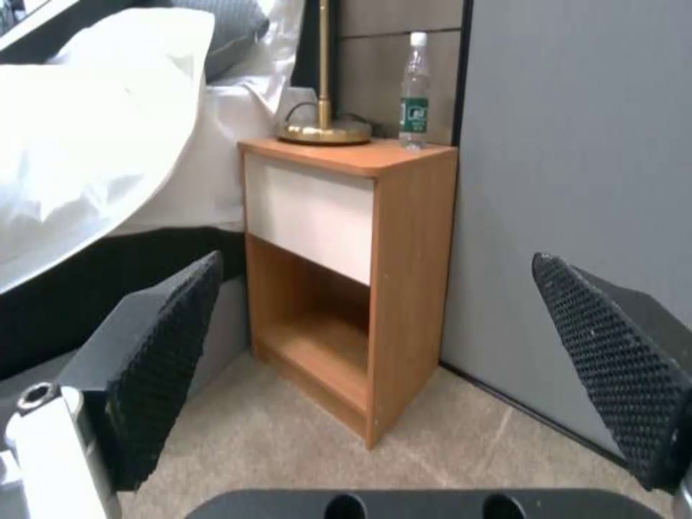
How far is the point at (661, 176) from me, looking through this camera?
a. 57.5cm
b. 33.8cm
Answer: a
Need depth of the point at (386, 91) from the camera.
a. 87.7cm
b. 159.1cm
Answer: a
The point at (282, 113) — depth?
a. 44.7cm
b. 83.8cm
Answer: b
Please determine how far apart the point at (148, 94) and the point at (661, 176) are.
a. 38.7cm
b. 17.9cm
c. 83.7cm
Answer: c
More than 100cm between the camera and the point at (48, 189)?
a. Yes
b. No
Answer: b
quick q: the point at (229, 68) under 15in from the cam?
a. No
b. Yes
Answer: a
